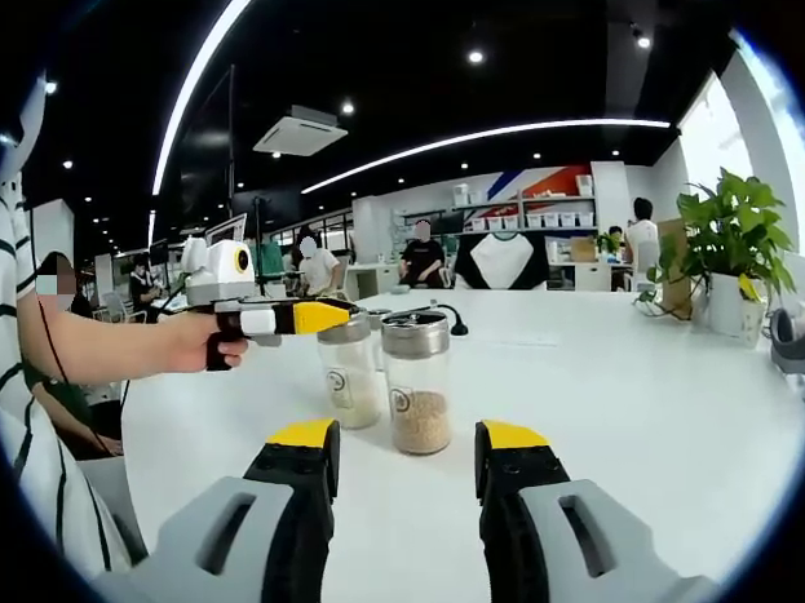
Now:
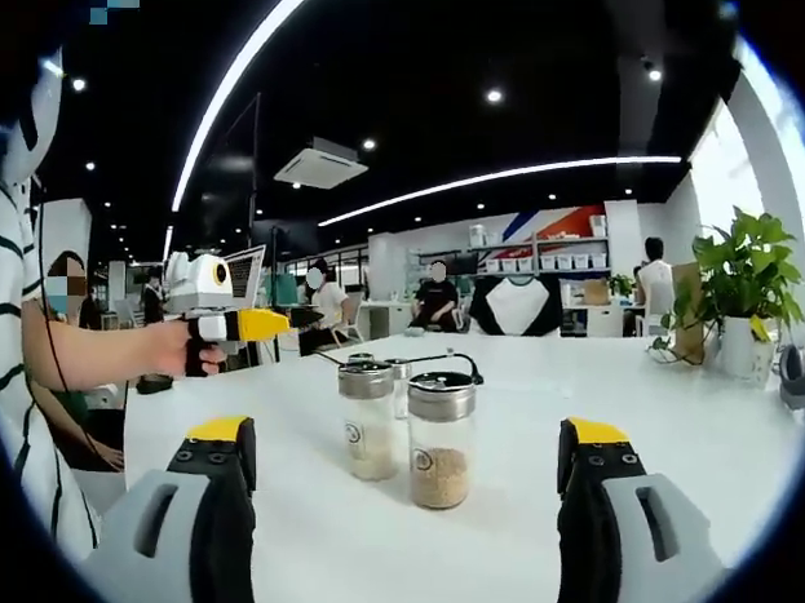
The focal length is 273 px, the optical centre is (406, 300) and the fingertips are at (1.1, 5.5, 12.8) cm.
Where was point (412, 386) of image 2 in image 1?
[386, 326]
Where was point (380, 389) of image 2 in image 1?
[357, 332]
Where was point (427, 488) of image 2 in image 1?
[407, 432]
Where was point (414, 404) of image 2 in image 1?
[387, 342]
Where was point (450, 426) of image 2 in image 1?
[424, 364]
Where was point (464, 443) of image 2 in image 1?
[441, 384]
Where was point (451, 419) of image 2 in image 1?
[425, 355]
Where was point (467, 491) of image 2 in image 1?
[449, 437]
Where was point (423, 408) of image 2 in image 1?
[396, 345]
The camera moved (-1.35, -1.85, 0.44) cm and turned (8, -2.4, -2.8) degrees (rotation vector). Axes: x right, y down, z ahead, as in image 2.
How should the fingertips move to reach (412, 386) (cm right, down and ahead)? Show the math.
Same point in image 1: (386, 326)
Lens distortion: too large to triangulate
Depth by eye ≈ 19.7 cm
Right of the camera ≈ 0.4 cm
Down from the camera ≈ 6.5 cm
From the fingertips = (right, down, depth) - fingertips = (0.4, 6.5, 19.7) - (1.1, 5.5, 12.8) = (-0.7, 1.0, 6.9) cm
Between the fingers? no
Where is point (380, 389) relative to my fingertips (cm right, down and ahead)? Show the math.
Same point in image 1: (357, 332)
Lens distortion: too large to triangulate
Depth by eye ≈ 23.6 cm
Right of the camera ≈ -2.4 cm
Down from the camera ≈ 8.1 cm
From the fingertips = (right, down, depth) - fingertips = (-2.4, 8.1, 23.6) - (1.1, 5.5, 12.8) = (-3.5, 2.6, 10.8) cm
Between the fingers? no
